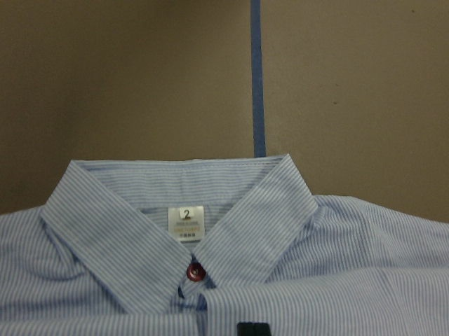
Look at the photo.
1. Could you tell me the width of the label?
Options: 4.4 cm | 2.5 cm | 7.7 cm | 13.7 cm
2.5 cm
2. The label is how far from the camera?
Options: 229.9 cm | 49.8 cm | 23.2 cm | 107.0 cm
23.2 cm
